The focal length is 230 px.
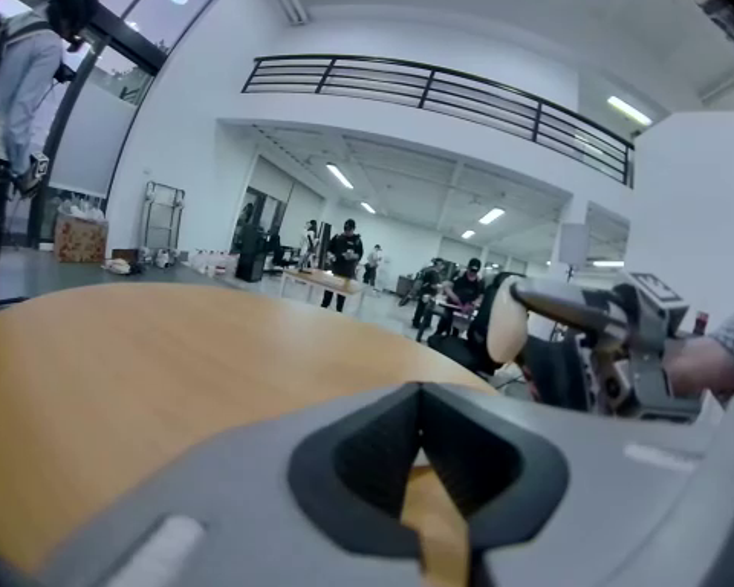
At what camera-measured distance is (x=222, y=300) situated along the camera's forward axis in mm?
605

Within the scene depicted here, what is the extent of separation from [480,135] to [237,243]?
13.976 ft

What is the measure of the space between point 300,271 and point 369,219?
2.186 m

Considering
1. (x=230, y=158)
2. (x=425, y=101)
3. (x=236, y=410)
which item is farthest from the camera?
(x=230, y=158)

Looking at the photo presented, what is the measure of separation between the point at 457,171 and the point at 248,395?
3213mm

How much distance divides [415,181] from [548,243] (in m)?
2.774

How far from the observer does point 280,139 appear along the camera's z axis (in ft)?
11.480

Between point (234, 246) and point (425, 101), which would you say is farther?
point (234, 246)

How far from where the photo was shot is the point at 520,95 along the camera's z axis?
1.816 metres

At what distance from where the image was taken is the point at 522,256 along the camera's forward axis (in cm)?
378.1

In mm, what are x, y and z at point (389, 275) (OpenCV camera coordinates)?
(433, -346, 4528)

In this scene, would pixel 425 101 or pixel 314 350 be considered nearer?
pixel 314 350

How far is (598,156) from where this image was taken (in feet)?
5.526

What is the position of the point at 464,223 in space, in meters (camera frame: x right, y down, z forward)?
(1.790, -1.295, 3.900)

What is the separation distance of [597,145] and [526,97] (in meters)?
1.130

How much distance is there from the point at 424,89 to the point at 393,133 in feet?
2.780

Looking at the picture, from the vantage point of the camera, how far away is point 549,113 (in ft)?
5.840

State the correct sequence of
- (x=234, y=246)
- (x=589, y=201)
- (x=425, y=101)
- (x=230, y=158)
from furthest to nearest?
(x=234, y=246), (x=230, y=158), (x=425, y=101), (x=589, y=201)

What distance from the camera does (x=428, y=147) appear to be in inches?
82.94

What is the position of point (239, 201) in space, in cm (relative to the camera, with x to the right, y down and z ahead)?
(-228.3, -155.7, 370.0)

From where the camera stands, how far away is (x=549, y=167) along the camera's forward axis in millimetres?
1763

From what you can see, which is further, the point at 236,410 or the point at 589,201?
the point at 589,201

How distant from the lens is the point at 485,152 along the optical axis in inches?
75.82
